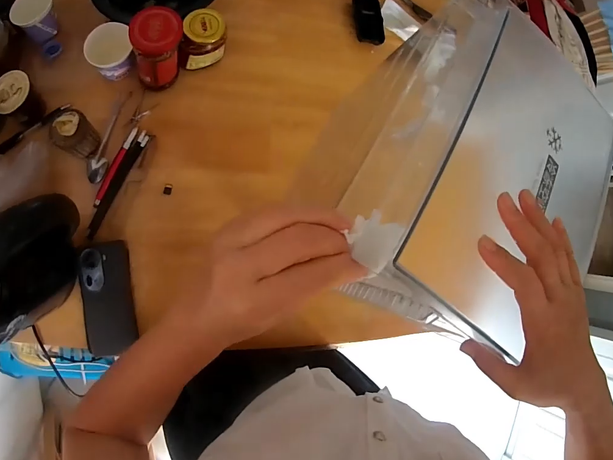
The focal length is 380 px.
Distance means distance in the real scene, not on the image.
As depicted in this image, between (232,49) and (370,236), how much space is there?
46.8 cm

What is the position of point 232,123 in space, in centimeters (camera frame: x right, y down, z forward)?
(-10.9, -16.2, 54.3)

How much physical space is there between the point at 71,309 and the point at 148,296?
0.121m

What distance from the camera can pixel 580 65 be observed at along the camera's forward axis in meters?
1.463

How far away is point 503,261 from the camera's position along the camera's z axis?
219mm

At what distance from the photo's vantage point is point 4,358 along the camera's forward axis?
59.7cm

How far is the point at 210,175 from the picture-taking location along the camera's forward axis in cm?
53.6

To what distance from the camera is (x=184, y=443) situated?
17.54 inches

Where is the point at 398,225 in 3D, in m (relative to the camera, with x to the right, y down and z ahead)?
(0.055, -0.003, 0.222)

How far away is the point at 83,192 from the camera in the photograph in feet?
1.565

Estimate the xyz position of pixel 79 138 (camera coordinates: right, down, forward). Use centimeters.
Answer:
(-28.9, -12.6, 41.2)

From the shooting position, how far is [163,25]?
1.211ft

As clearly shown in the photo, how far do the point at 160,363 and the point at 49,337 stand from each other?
0.336 meters

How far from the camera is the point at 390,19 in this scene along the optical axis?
654 mm

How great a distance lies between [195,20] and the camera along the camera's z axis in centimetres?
44.1
